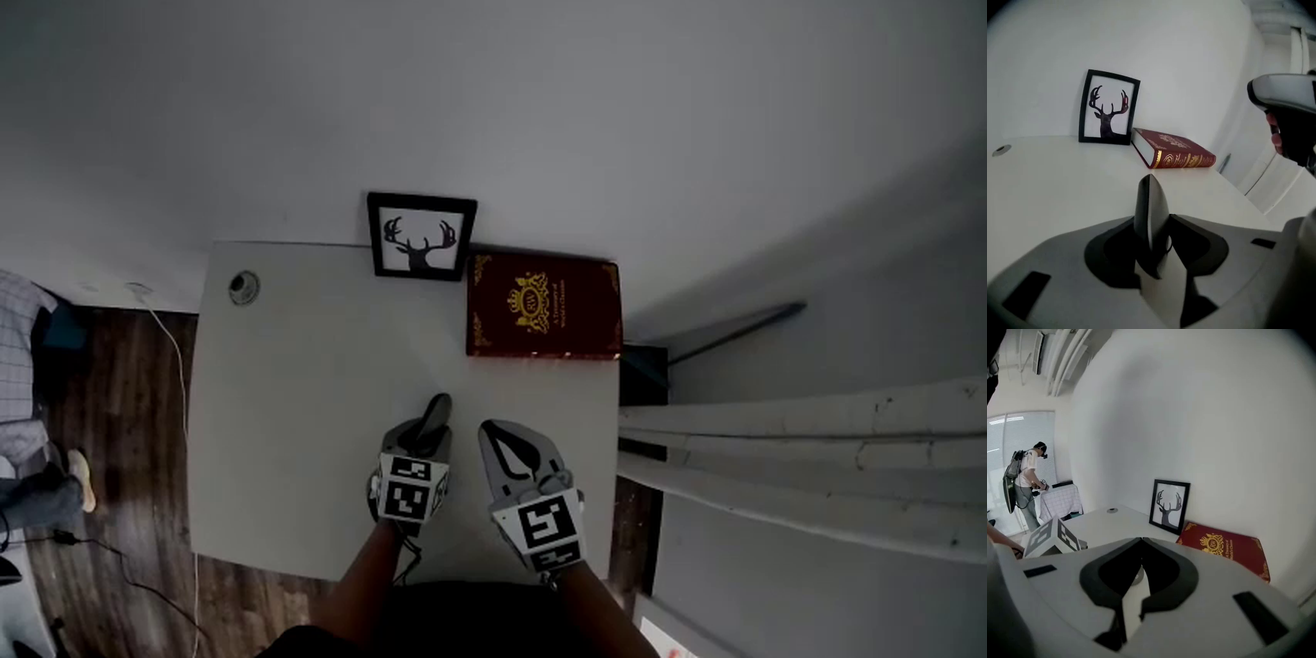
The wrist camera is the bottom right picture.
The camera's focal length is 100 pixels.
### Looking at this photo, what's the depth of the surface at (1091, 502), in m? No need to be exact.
The surface at (1091, 502) sits about 1.03 m away.

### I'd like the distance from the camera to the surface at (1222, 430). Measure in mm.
That's 231 mm.

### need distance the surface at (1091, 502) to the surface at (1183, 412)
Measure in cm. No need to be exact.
Straight line: 118 cm.

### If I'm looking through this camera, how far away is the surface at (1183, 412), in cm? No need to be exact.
I'd say 28 cm.

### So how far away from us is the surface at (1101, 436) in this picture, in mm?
Close to 610 mm.

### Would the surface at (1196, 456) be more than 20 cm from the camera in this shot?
Yes.

